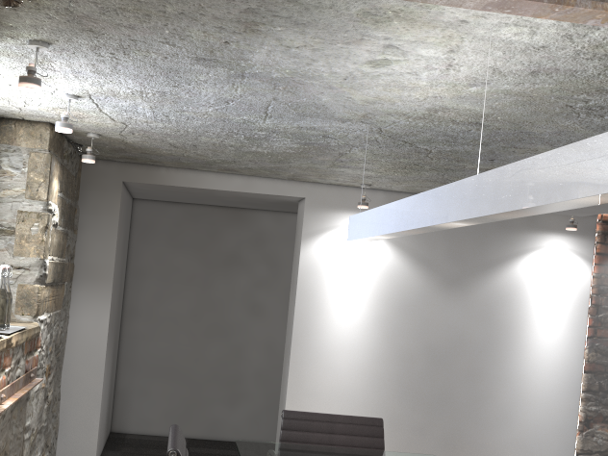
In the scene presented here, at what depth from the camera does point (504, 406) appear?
6.25 meters

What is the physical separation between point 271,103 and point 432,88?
0.77 metres

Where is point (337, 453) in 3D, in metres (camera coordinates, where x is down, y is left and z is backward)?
(0.97, -0.14, -3.62)

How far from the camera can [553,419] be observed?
630 cm

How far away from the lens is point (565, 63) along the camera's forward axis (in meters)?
2.62

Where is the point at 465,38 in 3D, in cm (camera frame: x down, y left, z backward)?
(-53, -45, -247)

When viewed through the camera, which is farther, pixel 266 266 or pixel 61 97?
pixel 266 266

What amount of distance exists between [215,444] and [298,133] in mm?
3733

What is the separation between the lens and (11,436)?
4.00 m

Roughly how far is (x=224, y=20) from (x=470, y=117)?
53.7 inches

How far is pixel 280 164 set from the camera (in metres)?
5.35

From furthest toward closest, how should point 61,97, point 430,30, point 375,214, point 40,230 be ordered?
point 40,230 > point 61,97 > point 375,214 > point 430,30

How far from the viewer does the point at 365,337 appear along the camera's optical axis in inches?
241

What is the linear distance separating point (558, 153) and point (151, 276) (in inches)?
230

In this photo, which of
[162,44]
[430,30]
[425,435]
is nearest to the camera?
[430,30]

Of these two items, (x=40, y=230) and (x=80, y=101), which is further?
(x=40, y=230)

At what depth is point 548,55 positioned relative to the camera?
2553 millimetres

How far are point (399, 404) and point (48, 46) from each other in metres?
4.05

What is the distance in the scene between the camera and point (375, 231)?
10.8 feet

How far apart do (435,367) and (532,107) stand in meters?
3.30

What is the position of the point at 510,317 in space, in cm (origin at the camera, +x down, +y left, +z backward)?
(66, -151, -629)

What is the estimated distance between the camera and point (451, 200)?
2.40 m

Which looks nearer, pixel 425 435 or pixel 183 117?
pixel 183 117
